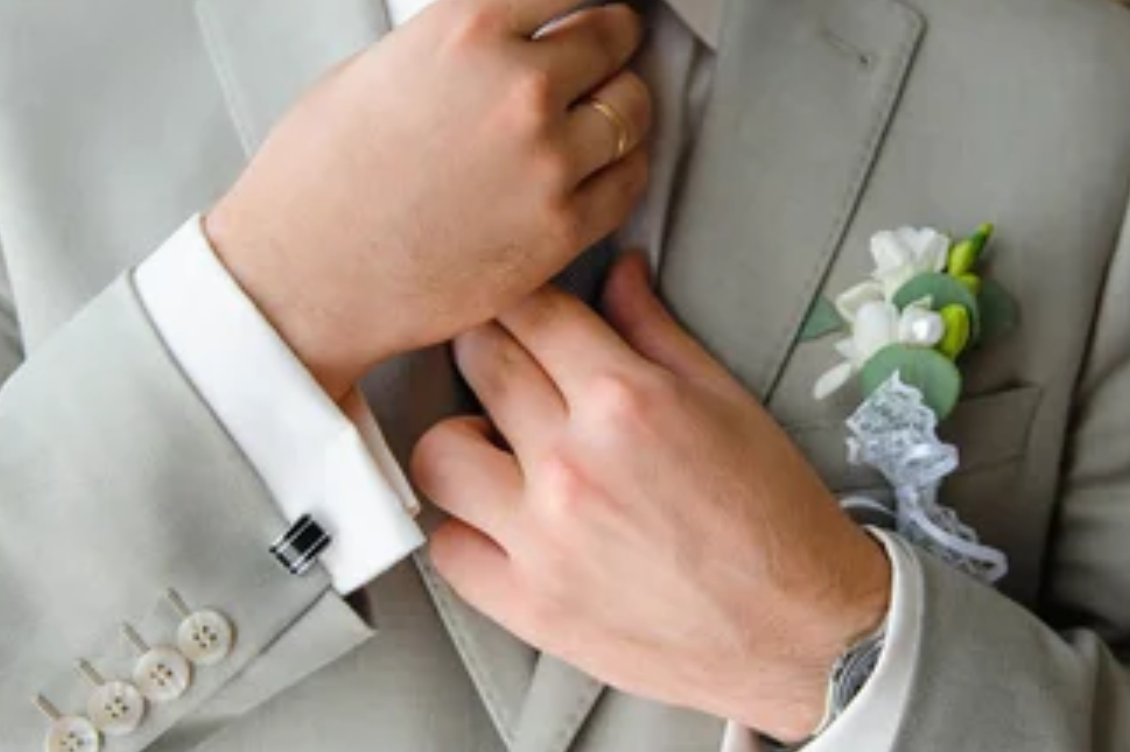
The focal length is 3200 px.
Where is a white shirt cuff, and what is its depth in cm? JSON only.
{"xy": [281, 410], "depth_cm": 102.9}
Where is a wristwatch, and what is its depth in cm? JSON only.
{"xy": [841, 687], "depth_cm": 107.1}
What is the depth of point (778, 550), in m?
1.04
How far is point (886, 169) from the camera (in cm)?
115.7
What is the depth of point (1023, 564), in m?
1.16
